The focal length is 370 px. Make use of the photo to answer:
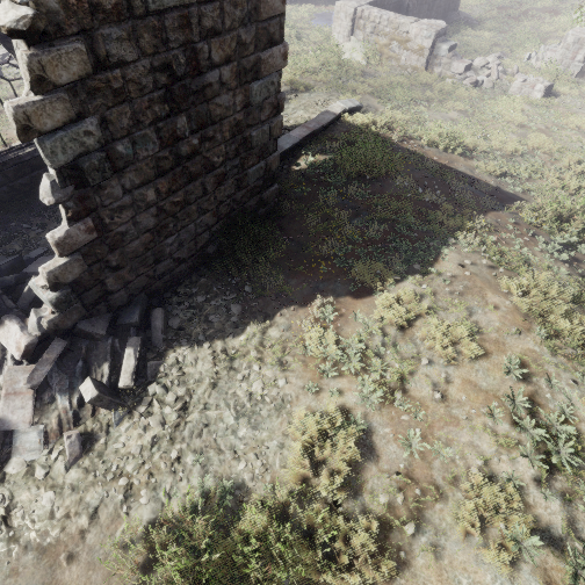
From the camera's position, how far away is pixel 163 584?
13.4ft

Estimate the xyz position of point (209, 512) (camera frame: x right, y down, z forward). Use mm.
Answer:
(-1015, 2642, 4570)

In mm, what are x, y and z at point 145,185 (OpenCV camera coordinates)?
(-2243, -1644, 5481)

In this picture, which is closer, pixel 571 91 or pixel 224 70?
pixel 224 70

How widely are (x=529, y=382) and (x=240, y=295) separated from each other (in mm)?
4774

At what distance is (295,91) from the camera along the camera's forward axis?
46.0 ft

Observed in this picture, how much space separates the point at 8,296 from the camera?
19.2 feet

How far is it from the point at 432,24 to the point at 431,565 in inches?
825

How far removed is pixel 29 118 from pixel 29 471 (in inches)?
178

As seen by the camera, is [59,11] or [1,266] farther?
[1,266]

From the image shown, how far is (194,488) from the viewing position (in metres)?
5.02

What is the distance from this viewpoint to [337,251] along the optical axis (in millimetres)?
7619

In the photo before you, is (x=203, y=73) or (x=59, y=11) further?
(x=203, y=73)

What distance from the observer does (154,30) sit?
14.1 feet

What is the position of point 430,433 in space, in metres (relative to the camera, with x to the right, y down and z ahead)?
(1.81, 1.86, 5.12)

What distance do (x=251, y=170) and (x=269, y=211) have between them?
5.30ft

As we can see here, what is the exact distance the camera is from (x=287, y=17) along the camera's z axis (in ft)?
85.5

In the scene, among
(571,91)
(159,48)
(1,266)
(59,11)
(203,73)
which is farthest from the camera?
(571,91)

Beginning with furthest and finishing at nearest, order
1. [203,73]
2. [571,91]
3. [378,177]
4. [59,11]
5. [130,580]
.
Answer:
[571,91]
[378,177]
[203,73]
[130,580]
[59,11]

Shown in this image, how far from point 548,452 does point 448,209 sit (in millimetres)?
5222

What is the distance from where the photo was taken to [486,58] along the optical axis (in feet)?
59.9

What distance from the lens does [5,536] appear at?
14.8 ft

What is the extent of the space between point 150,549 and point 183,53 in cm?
630
